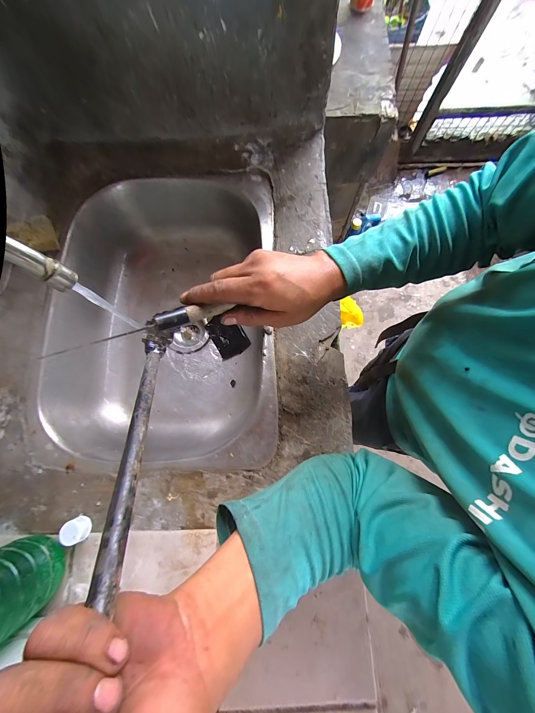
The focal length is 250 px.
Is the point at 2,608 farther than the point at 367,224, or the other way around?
the point at 367,224

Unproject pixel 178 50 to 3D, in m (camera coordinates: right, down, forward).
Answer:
(-0.137, -0.471, 0.386)

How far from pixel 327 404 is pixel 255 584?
25.2cm

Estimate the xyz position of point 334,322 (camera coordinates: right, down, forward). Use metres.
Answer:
(0.114, -0.058, 0.424)

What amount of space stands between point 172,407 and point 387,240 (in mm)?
500

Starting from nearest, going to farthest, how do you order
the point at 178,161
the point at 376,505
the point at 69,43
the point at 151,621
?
the point at 151,621 < the point at 376,505 < the point at 69,43 < the point at 178,161

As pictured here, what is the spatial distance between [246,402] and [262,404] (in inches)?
5.81

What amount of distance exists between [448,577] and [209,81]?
2.310 feet

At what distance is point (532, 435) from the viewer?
0.18 metres

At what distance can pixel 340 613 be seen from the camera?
33.2 cm

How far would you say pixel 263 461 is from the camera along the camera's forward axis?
38.8 centimetres

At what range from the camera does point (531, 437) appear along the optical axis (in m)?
0.18

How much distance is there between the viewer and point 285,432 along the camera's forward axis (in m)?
0.39

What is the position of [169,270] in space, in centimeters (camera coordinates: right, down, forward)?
(-24.6, -21.5, 63.2)

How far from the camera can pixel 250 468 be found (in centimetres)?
38.5

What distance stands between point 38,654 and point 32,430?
380 mm

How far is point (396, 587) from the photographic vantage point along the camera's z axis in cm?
19.7

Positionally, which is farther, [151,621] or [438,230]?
[438,230]

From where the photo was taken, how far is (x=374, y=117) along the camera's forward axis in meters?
0.64

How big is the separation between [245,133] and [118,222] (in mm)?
319

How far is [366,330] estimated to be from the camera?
1.40m

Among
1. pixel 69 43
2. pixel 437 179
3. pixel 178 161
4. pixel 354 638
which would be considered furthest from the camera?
pixel 437 179
